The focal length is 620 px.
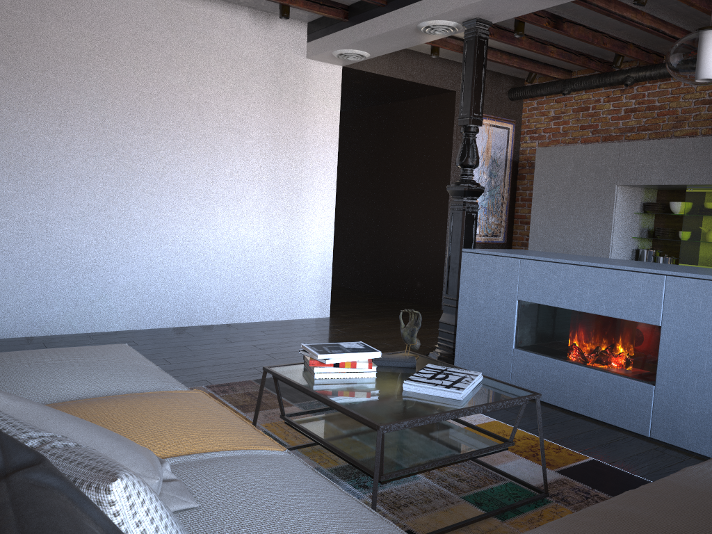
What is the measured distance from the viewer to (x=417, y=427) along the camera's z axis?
2465 millimetres

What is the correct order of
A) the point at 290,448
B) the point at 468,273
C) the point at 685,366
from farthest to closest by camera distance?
the point at 468,273 → the point at 685,366 → the point at 290,448

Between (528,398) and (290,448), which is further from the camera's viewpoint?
(290,448)

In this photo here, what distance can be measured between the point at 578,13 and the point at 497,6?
4.45 feet

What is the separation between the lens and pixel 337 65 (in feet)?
19.1

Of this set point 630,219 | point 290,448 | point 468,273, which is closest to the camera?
point 290,448

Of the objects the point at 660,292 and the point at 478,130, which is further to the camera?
the point at 478,130

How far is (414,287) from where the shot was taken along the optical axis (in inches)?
289

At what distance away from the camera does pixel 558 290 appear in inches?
136

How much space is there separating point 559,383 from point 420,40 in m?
2.89

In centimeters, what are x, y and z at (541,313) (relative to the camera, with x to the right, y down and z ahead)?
(108, 25, 358)

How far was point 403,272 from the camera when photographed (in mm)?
7498

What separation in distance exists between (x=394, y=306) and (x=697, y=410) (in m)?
4.34

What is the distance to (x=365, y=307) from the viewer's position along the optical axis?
6.82m

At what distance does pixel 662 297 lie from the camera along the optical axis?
117 inches

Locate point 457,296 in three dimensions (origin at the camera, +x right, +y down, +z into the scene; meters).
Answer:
(0.71, 0.18, 4.35)

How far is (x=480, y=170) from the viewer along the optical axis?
7.00 metres

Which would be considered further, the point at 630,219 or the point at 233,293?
the point at 630,219

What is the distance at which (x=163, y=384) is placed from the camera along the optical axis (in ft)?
7.61

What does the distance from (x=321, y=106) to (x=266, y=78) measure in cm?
60

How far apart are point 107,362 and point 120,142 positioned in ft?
9.18

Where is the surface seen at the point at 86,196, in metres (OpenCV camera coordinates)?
(-2.04, -0.56, 4.67)

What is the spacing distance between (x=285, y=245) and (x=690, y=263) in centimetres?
362
